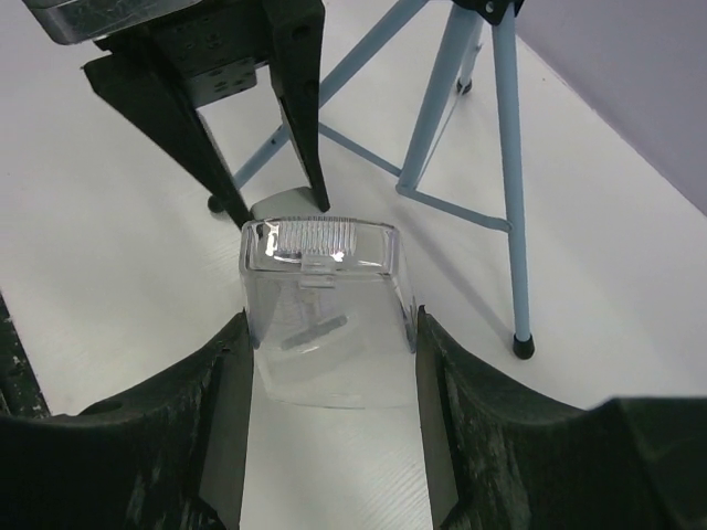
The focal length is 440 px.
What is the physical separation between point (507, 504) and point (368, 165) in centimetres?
47.0

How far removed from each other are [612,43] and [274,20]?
0.529m

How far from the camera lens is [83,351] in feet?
1.299

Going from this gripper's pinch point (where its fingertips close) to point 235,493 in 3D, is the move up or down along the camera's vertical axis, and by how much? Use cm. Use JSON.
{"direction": "down", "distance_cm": 3.8}

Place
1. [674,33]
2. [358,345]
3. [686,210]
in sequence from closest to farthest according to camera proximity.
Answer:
[358,345], [674,33], [686,210]

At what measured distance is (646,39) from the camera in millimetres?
486

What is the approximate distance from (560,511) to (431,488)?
0.242 ft

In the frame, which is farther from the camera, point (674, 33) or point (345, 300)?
point (674, 33)

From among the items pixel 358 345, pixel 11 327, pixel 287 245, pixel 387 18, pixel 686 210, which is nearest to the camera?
pixel 287 245

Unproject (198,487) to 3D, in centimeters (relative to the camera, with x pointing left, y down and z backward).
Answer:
(3.1, 4.3, -8.3)

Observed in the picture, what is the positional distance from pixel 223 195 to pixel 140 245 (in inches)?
10.77

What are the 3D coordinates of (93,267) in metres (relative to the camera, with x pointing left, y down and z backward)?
(0.262, 0.000, -0.429)

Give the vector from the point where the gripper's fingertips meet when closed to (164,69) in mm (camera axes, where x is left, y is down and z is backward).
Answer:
(73, -101, -26)

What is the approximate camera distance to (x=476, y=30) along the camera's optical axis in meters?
0.290

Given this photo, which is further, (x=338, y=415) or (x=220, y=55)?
(x=338, y=415)

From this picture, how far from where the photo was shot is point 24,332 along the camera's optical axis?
0.398m

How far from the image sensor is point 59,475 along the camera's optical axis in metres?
0.050

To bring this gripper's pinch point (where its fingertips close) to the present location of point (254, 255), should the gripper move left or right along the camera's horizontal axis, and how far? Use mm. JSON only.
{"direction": "left", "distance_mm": 19}

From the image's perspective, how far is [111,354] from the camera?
0.397 meters

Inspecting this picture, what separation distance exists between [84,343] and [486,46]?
616 mm

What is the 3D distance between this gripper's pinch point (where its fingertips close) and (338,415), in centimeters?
26.9

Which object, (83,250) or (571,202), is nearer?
(83,250)

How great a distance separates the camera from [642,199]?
0.520 metres

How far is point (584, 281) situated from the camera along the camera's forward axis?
470 millimetres

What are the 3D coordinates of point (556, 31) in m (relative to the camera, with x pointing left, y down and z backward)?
(-0.267, -0.316, -0.573)

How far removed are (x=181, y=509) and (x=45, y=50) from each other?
2.172 ft

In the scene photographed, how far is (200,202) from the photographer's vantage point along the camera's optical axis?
0.468 metres
